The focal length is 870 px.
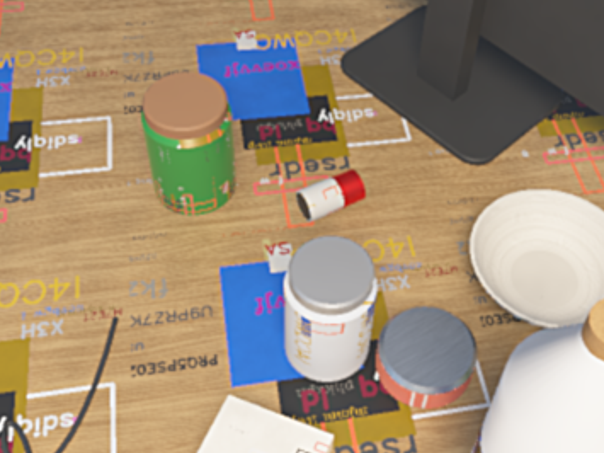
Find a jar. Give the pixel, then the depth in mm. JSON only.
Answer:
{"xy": [189, 142], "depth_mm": 775}

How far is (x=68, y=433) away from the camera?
0.723 meters

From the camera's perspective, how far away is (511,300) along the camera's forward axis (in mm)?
795

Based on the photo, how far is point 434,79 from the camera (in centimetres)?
94.8

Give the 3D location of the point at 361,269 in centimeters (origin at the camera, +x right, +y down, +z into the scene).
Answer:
(4.6, 3.4, 67.8)

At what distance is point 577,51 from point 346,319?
1.160 ft

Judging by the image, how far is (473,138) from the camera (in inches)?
35.93

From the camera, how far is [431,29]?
90.6 centimetres

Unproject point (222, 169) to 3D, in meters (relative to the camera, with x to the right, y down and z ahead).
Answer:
(-0.074, -0.053, 0.820)

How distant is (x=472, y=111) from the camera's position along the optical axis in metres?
0.937

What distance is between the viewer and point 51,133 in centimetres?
92.3

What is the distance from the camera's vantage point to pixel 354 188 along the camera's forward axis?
84.6cm
